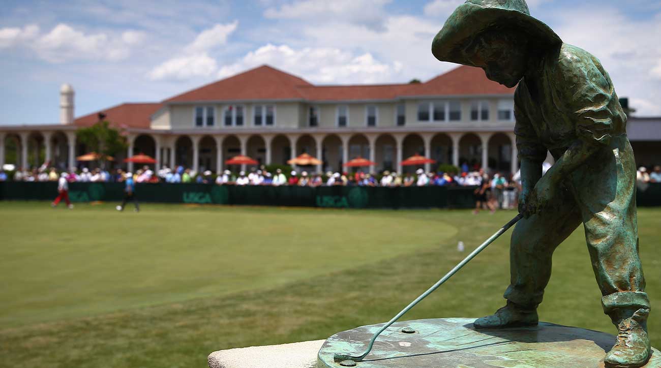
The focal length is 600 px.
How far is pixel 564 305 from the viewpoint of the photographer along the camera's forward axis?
732 cm

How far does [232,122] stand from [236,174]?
33.2ft

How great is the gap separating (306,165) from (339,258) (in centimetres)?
4130

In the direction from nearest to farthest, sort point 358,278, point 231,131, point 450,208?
point 358,278 < point 450,208 < point 231,131

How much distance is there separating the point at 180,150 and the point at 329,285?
5257 cm

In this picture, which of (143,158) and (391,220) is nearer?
(391,220)

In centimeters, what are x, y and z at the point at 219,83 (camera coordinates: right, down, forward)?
(-1042, -951, 5688)

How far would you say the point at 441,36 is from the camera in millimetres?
3305

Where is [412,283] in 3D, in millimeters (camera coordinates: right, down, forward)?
(1166, 1428, 8625)

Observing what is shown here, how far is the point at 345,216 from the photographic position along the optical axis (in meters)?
21.8

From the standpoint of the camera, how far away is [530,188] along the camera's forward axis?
361 cm

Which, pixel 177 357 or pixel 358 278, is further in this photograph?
pixel 358 278

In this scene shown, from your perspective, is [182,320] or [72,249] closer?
[182,320]

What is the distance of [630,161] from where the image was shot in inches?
130

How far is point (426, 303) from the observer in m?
7.58

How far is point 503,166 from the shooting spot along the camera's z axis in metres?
49.4

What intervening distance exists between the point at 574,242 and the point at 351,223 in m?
7.67

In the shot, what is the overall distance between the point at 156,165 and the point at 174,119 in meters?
4.56

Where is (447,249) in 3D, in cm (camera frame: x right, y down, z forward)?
(240, 134, 1234)

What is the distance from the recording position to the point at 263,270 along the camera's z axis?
32.7 ft

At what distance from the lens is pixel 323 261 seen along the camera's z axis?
10.9 meters

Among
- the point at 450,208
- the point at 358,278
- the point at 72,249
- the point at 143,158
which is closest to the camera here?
the point at 358,278

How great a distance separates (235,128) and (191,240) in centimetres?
3949
